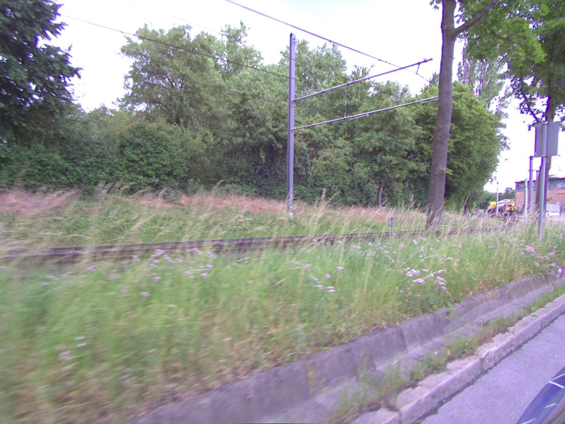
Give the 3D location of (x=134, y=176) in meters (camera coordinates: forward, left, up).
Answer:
(16.69, 7.08, 1.65)

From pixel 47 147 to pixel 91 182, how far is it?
7.12 feet

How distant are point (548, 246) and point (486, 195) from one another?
6186 cm

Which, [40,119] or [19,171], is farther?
[40,119]

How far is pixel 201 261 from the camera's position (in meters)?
9.36

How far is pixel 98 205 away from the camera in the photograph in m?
14.4

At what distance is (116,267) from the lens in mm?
7967

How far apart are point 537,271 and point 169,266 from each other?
7785mm

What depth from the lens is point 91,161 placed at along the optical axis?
1521cm

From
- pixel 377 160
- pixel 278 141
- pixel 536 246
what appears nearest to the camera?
pixel 536 246

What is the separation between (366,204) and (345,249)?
24246 millimetres

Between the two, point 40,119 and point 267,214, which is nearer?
point 40,119

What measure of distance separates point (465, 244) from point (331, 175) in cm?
1911

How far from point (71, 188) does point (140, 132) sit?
12.8 feet

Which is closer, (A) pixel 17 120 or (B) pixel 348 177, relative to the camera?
(A) pixel 17 120

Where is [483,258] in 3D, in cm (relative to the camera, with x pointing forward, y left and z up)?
(576, -327, -72)

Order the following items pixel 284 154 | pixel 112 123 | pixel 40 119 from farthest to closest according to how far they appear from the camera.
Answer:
pixel 284 154 > pixel 112 123 > pixel 40 119

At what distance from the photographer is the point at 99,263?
9.32 meters

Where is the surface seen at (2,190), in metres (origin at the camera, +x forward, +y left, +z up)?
(13.23, 10.67, 0.77)

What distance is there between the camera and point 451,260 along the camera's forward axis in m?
5.05

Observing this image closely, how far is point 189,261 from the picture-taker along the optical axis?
9131 mm

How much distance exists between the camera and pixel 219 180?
23.4m

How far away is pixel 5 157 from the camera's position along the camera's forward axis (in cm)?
1347
